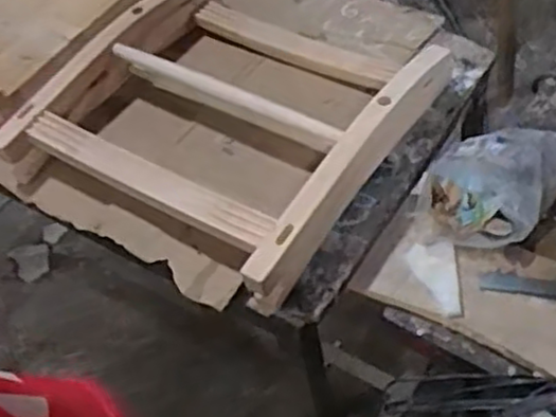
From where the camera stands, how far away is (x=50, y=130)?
40.24 inches

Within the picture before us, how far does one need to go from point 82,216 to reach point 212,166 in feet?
0.62

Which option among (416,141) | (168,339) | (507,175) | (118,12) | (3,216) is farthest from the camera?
(3,216)

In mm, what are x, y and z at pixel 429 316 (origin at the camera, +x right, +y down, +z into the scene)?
(183, 131, 935)

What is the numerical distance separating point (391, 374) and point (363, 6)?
2.615ft

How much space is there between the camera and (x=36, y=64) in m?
1.14

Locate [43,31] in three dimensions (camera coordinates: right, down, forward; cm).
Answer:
(-37.0, -28.1, 123.7)

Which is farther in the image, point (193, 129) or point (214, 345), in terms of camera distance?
point (214, 345)

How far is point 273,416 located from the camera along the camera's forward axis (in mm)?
1661

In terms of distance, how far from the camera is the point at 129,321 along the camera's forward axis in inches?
73.40

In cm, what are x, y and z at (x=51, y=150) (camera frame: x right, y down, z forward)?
(-29.5, -7.5, 102.3)

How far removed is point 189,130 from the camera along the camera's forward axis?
1117mm

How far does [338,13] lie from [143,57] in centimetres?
32.8

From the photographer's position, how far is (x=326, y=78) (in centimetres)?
114.8

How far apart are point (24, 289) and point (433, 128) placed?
1257 mm

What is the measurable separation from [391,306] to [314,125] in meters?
0.24

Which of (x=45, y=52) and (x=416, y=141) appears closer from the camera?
(x=416, y=141)

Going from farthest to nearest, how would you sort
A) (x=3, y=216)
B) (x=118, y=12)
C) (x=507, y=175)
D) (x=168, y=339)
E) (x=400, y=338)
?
(x=3, y=216), (x=168, y=339), (x=400, y=338), (x=118, y=12), (x=507, y=175)

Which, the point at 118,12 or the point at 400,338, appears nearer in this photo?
the point at 118,12

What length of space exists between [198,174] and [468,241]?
0.39 metres

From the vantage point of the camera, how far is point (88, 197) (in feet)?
3.38

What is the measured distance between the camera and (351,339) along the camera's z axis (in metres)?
1.68

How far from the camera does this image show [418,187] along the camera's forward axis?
3.274 ft
